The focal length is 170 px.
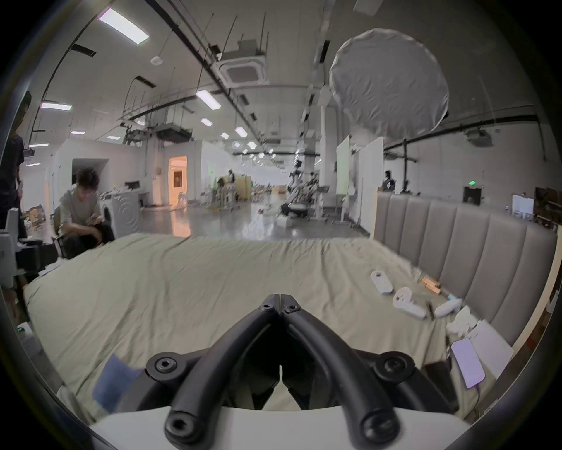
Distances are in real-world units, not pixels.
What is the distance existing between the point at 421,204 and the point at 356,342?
2.219 feet

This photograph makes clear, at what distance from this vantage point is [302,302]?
0.469 meters

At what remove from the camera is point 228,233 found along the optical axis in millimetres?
2992

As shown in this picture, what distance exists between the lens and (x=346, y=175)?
11.955 feet

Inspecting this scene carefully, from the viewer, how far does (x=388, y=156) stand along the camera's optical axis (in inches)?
283.47

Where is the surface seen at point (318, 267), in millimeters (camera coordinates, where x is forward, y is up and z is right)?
(694, -183, 162)

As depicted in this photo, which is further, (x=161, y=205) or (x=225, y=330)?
(x=161, y=205)

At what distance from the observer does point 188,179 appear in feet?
20.633

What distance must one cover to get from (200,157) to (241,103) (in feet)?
9.485

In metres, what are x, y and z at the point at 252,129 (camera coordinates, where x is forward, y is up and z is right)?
(6.552, 4.253, -1.293)

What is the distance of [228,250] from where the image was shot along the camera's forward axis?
86.4cm

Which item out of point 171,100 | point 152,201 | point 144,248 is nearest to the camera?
point 144,248

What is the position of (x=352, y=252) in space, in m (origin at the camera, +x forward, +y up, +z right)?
(0.860, -0.150, 0.395)

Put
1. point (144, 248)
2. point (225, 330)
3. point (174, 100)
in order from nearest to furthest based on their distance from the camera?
point (225, 330), point (144, 248), point (174, 100)

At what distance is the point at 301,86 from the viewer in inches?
183.46

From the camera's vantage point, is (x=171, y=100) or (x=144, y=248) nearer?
(x=144, y=248)

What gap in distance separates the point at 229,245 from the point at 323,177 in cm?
523.8

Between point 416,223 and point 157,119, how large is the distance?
8510 mm

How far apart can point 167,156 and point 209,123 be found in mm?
2423

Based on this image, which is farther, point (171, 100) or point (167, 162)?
point (167, 162)

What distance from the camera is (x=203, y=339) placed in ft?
0.998

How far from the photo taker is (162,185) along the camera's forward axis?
20.271 ft

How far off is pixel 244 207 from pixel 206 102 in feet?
12.133
